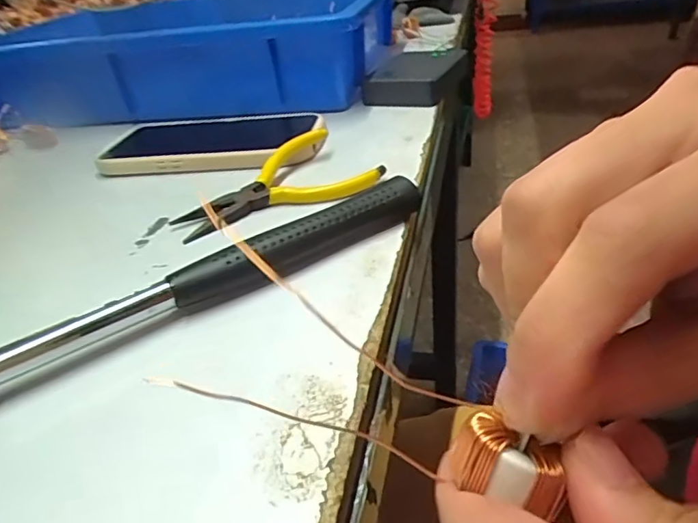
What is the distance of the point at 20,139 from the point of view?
0.42 meters

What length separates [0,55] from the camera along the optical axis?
1.432 ft

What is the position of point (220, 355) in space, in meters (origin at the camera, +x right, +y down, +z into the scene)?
(-0.053, 0.039, 0.216)

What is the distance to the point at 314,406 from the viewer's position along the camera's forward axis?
17.7cm

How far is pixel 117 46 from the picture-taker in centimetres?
43.0

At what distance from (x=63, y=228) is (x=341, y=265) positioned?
0.25 metres

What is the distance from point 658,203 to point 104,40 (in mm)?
454

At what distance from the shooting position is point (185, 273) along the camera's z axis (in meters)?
0.22

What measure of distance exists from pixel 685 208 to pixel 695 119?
0.03 meters

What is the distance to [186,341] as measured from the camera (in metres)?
0.22

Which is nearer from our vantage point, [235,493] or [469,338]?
[235,493]

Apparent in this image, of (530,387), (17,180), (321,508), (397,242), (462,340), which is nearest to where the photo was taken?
(530,387)

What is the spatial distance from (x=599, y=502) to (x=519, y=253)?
0.163 feet

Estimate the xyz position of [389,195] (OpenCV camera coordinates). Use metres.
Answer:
(0.021, -0.034, 0.268)

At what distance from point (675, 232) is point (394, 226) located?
185 mm

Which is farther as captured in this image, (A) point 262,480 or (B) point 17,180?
(B) point 17,180

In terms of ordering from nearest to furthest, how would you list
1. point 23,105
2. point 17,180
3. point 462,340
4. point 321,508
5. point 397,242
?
point 321,508 < point 397,242 < point 17,180 < point 23,105 < point 462,340

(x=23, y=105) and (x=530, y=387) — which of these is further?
(x=23, y=105)

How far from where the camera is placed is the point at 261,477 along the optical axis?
15.6 cm

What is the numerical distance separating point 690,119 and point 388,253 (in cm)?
15.6

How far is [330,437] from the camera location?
166 mm

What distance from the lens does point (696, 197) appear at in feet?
0.30

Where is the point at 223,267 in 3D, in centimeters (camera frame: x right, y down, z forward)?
(-5.5, 0.3, 22.6)
